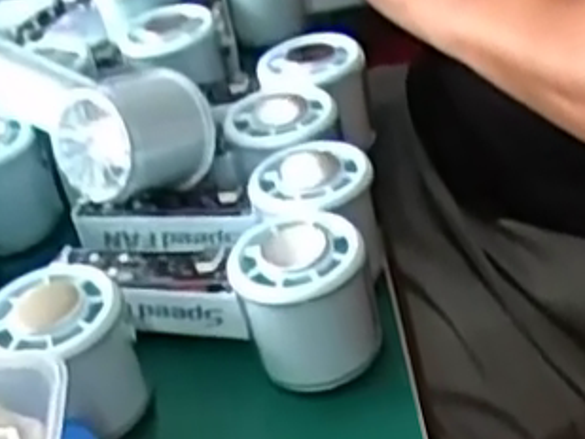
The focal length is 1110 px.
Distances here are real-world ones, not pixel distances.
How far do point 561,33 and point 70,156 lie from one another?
0.25 meters

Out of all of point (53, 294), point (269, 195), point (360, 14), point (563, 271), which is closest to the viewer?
point (53, 294)

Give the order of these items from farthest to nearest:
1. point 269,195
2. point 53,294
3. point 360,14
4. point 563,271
point 360,14 > point 563,271 > point 269,195 > point 53,294

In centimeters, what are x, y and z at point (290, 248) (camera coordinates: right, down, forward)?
(-0.1, 1.2, 46.4)

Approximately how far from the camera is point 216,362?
496mm

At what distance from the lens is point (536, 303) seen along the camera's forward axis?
0.71 meters

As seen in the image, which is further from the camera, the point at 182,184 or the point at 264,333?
the point at 182,184

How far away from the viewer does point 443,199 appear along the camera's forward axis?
0.76m

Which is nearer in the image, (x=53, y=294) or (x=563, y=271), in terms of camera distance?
(x=53, y=294)

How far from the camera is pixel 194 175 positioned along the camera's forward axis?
0.55 metres

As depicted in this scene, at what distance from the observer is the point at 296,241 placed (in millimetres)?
469

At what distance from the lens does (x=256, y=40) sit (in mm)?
749

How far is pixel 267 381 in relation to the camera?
0.48 metres

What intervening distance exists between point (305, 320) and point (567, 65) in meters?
0.20

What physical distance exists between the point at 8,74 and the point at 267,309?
0.22m

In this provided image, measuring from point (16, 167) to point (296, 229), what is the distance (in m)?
0.18

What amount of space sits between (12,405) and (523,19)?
1.113ft

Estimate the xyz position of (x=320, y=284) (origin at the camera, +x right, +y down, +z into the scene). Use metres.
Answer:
(0.011, 0.026, 0.445)

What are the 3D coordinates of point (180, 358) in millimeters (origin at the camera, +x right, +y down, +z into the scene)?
(-50, 63, 502)

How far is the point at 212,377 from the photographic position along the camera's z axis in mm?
492

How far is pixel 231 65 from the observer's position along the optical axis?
2.333 ft

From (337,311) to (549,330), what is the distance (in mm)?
281

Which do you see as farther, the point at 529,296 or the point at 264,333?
the point at 529,296
